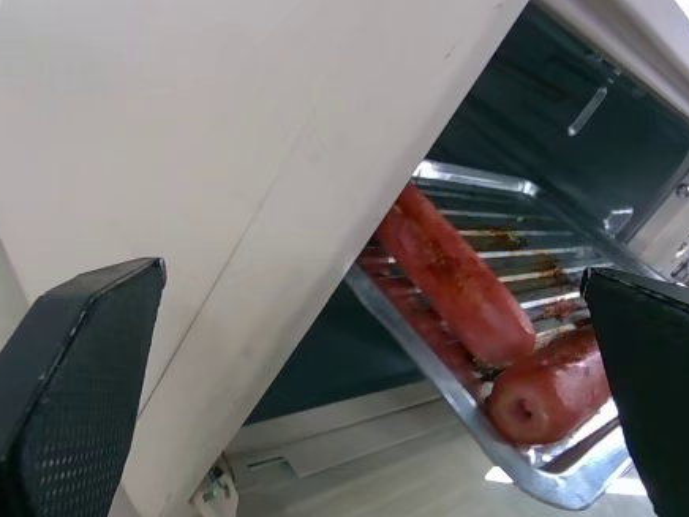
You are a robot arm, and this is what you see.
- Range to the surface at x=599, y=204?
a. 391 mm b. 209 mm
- a
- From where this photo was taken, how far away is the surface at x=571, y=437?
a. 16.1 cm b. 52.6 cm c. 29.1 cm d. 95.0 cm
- a
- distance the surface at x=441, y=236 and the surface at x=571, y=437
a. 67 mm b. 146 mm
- a
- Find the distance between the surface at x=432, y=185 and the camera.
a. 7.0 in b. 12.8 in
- b
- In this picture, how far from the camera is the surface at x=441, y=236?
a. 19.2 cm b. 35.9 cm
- a
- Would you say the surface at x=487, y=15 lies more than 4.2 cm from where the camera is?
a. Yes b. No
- a
